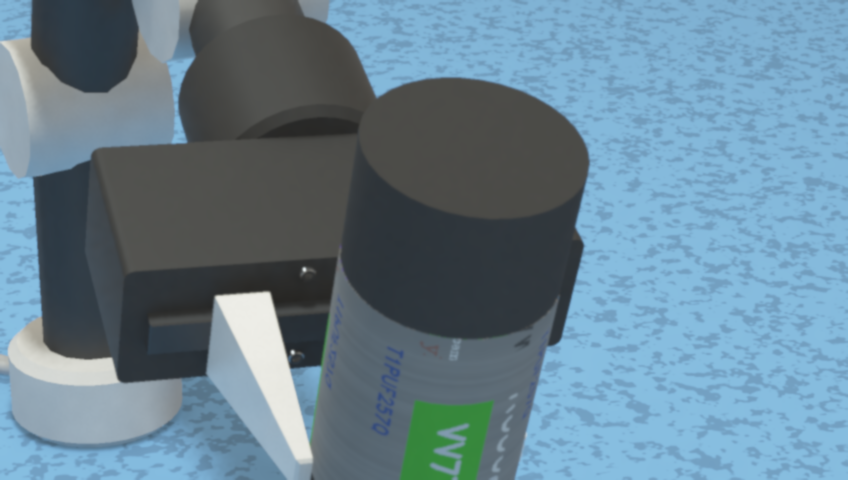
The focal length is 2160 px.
* **camera depth of point (623, 68):** 133.5cm
* **camera depth of point (30, 304):** 101.7cm
* **camera depth of point (453, 198):** 53.4cm
* **camera depth of point (148, 345):** 65.1cm
* **camera depth of point (85, 147):** 84.7cm
* **camera depth of point (70, 386):** 87.9cm
* **range point (30, 304) to point (445, 263):** 51.5cm
* **depth at point (445, 263):** 54.0cm
